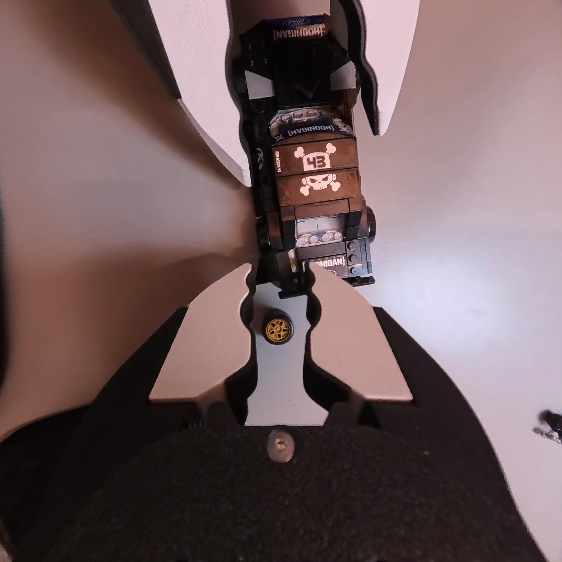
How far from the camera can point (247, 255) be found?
0.178 metres

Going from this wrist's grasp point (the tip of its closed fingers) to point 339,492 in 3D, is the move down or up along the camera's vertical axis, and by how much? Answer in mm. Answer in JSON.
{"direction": "down", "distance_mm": 47}

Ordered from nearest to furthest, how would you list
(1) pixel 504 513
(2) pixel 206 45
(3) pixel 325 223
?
(1) pixel 504 513, (2) pixel 206 45, (3) pixel 325 223

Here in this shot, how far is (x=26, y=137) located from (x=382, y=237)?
10.22 inches

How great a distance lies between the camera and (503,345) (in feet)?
0.641

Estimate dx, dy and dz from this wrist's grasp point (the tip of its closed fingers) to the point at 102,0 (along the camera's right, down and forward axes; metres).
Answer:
(-0.115, -0.173, 0.008)

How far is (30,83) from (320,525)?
271 mm

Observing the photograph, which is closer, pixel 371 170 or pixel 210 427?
pixel 210 427

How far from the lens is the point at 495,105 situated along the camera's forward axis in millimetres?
170

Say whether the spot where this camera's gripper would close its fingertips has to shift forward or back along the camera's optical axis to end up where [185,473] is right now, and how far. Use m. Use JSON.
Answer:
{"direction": "back", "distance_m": 0.099}

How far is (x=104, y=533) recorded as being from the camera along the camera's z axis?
0.039m

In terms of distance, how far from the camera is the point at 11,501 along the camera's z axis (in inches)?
6.76

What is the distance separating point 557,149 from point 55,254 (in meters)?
0.379

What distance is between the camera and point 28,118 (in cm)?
15.9

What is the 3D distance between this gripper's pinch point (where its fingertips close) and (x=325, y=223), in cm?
4.1

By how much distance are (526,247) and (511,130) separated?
0.088 metres

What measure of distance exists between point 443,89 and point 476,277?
14.1 cm

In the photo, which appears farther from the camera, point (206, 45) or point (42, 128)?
point (42, 128)

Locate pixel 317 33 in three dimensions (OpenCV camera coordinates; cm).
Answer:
(2.1, -13.9, 13.3)

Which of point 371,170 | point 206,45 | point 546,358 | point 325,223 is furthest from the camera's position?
point 546,358

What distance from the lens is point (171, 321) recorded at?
8.7 centimetres

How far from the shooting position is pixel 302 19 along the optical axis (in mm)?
132

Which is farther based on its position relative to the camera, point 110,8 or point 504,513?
point 110,8

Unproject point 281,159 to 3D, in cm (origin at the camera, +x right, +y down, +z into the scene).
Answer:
(0.0, -6.7, 13.1)

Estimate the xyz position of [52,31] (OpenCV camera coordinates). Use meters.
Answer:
(-0.148, -0.162, 0.153)

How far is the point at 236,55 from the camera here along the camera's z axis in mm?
159
